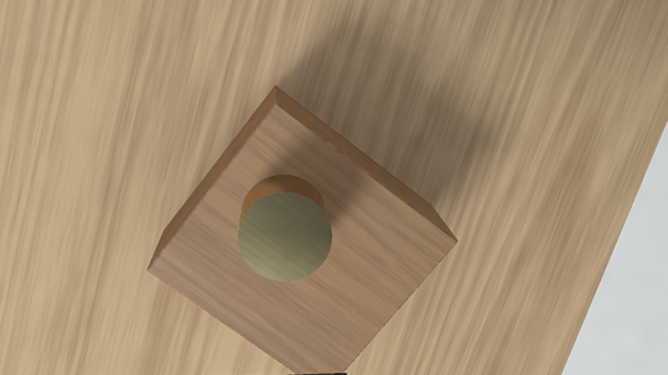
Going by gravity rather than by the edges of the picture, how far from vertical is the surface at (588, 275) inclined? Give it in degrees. About 90 deg
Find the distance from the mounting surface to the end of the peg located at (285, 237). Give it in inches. About 0.7 inches
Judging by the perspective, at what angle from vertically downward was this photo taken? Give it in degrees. About 16 deg
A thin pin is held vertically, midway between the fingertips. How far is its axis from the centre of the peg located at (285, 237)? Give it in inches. About 0.5 inches
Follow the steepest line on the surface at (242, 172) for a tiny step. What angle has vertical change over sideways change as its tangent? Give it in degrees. About 0 deg
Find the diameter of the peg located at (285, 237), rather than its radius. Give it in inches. About 0.9 inches
